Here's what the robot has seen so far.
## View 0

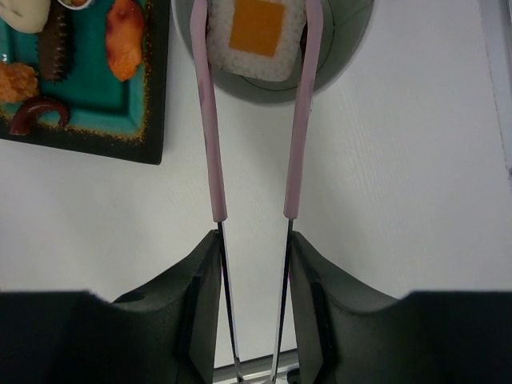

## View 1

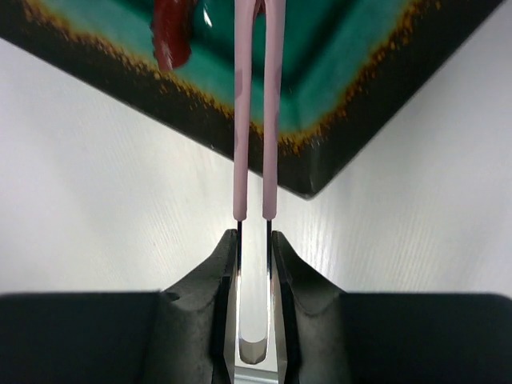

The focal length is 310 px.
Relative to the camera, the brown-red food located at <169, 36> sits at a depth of 6 in.
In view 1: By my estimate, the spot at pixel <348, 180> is 8 in from the camera.
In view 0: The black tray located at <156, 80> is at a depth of 12 in.
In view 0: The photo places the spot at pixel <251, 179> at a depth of 14 in.
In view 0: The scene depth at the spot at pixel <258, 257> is 15 in.
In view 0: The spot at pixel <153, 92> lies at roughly 12 in from the camera.
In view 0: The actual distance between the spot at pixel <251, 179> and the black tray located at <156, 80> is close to 6 in.
